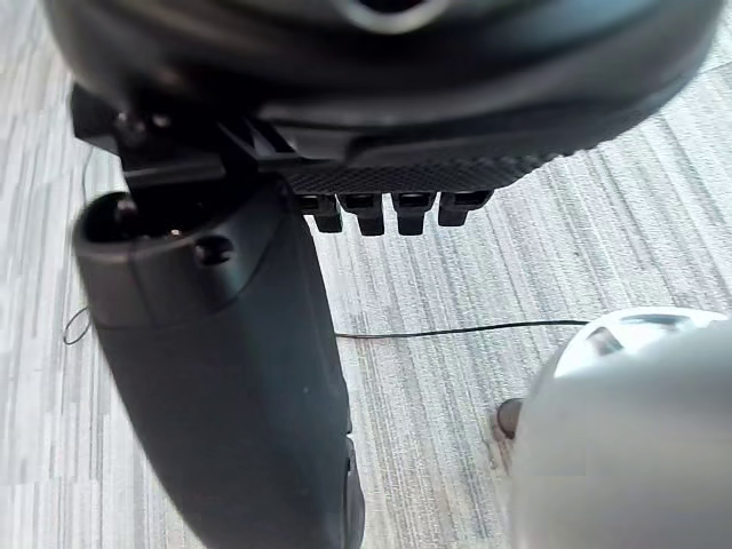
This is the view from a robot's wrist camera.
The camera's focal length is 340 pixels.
Figure out whether point 24,96 or point 378,470 is nearer the camera. Use a full sentence. -> Of the two, point 378,470 and point 24,96, the one nearest the camera is point 378,470.
Depth reading at point 428,168? Use a full sentence. -> The distance from the camera to point 428,168 comes out to 2.5 inches.
From the camera, how far is point 423,530? Use a full sentence. -> Looking through the camera, point 423,530 is about 20.6 inches away.
Let me know the depth of point 679,410. Use a full sentence. -> Measured from the camera, point 679,410 is 7.3 inches away.
If I'm looking through this camera, how far away is point 406,456? Use a full sentence. -> Relative to the camera, point 406,456 sits at a depth of 21.8 inches.
From where this photo was taken, how far away is point 488,116? Use a full sentence. -> From the viewpoint of this photo, point 488,116 is 1.9 inches away.
Using depth, how far is point 423,530 from point 24,96? Use a full sentence. -> The segment joining point 423,530 and point 24,96 has a length of 81.5 inches.
